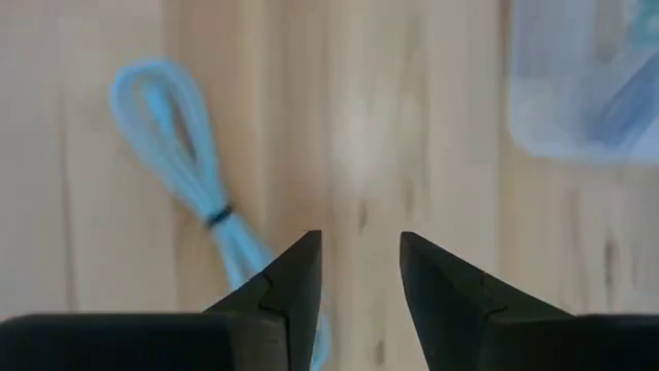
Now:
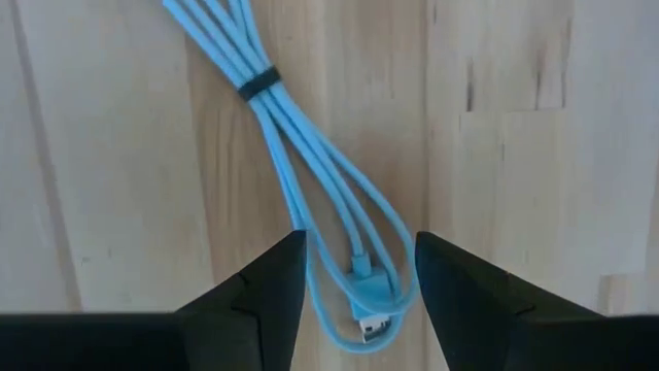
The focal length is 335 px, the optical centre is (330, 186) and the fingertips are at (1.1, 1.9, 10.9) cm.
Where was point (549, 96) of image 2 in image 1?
[418, 212]
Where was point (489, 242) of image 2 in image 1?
[382, 331]
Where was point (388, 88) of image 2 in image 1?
[306, 218]
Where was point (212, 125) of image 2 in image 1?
[185, 245]
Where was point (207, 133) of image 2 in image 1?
[181, 251]
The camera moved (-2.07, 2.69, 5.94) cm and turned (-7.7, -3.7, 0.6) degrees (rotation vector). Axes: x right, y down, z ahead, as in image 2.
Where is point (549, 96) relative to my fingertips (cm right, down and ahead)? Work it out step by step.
Match in image 1: (418, 212)
Lens distortion: small
With the camera's turn undone = (418, 212) rotated by (7.7, 3.7, -0.6) degrees = (441, 166)
Parallax in x = 441 - 549 = -108 px
Pixels from centre = 441 - 330 = 111 px
Depth = (focal length · move right - pixels from centre · move ahead) / parallax = (335 · (-2.07) - 111 · 5.94) / (-108) = (-693.45 - 659.34) / (-108) = -1352.79 / (-108) = 12.5 cm
Right of the camera = (x - centre x) · depth / focal length = (549 - 330) · 12.5 / 335 = 8.2 cm
Down from the camera = (y - centre y) · depth / focal length = (96 - 186) · 12.5 / 335 = -3.4 cm
From the fingertips = (right, down, depth) - fingertips = (8.2, -3.4, 12.5) - (1.1, 1.9, 10.9) = (7.1, -5.3, 1.6) cm
Is that point where the fingertips would close? no
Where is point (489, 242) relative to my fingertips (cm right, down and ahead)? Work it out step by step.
Match in image 1: (382, 331)
Lens distortion: small
With the camera's turn undone = (382, 331) rotated by (7.7, 3.7, -0.6) degrees = (403, 281)
Parallax in x = 403 - 489 = -86 px
Pixels from centre = 403 - 330 = 73 px
Depth = (focal length · move right - pixels from centre · move ahead) / parallax = (335 · (-2.07) - 73 · 5.94) / (-86) = (-693.45 - 433.62) / (-86) = -1127.07 / (-86) = 13.1 cm
Right of the camera = (x - centre x) · depth / focal length = (489 - 330) · 13.1 / 335 = 6.2 cm
Down from the camera = (y - centre y) · depth / focal length = (242 - 186) · 13.1 / 335 = 2.2 cm
From the fingertips = (right, down, depth) - fingertips = (6.2, 2.2, 13.1) - (1.1, 1.9, 10.9) = (5.1, 0.3, 2.2) cm
Is that point where the fingertips would close? no
